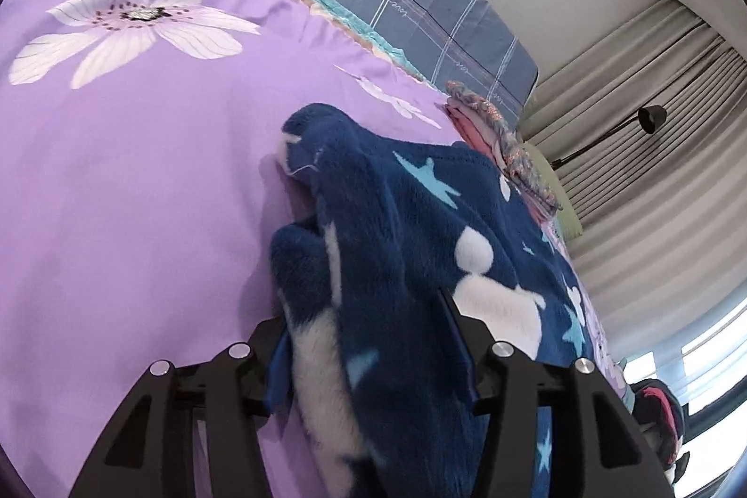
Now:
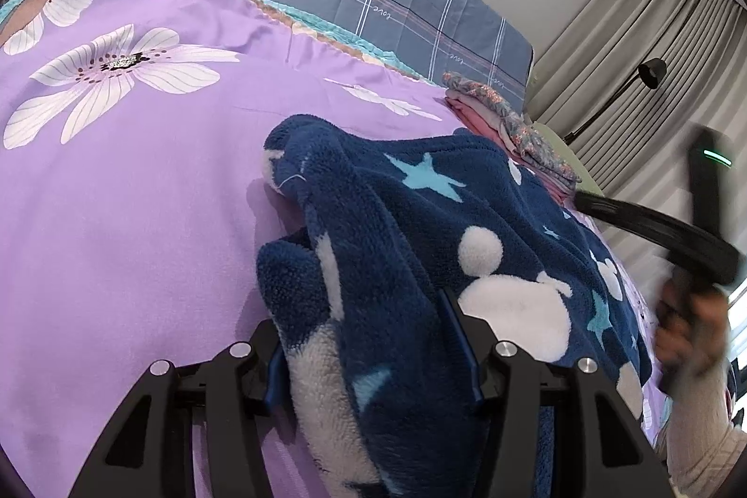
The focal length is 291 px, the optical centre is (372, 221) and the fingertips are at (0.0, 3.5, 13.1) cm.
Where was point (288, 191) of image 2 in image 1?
[302, 179]
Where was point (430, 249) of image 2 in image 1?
[427, 247]
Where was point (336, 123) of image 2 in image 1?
[352, 116]
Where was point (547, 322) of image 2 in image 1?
[523, 330]
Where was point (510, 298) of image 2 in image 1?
[496, 303]
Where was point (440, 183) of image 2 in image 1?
[439, 188]
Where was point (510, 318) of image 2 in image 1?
[495, 321]
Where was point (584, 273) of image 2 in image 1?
[558, 291]
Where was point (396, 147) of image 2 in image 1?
[403, 147]
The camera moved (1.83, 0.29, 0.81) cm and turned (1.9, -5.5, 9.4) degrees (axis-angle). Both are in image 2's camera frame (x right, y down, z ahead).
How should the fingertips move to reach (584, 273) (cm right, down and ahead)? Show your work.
In image 1: (558, 291)
Lens distortion: too large to triangulate
Depth ≈ 17.9 cm
Right of the camera ≈ 16.4 cm
Down from the camera ≈ 4.1 cm
Offset = (right, down, depth) − fingertips = (16.4, 4.1, 17.9) − (0.0, 3.5, 13.1) = (16.4, 0.6, 4.8) cm
Between the fingers? no
